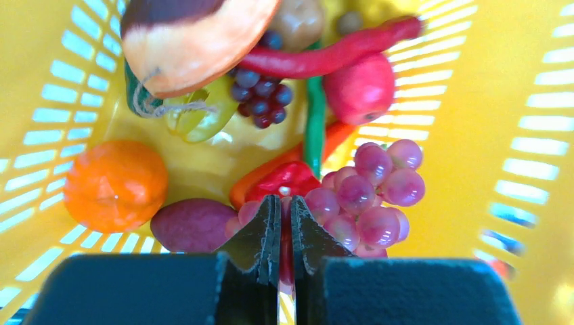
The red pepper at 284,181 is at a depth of 26 cm.
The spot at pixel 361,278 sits 3 cm from the camera.
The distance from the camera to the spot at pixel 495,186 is 20 cm.
